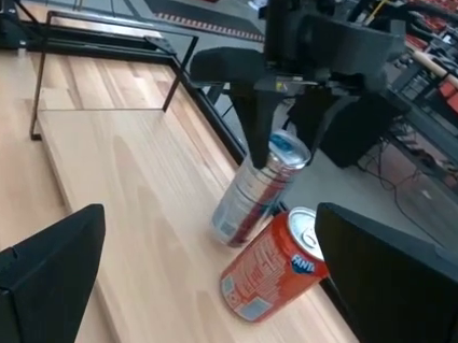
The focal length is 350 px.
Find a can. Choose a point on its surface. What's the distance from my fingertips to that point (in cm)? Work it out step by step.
Where the fingertips would meet: at (215, 215), depth ≈ 10.9 cm
Can: at (278, 267), depth ≈ 29.7 cm
Ahead = object depth − fingertip depth = 29.7 − 10.9 = 18.8 cm
Right of the fingertips ≈ 7.2 cm
Down from the fingertips ≈ 7.6 cm
Straight-line distance = √(ahead² + right² + down²) = √(18.8² + 7.2² + 7.6²) = 21.5 cm
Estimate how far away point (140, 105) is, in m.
0.627
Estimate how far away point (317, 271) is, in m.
0.287
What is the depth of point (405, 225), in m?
2.295
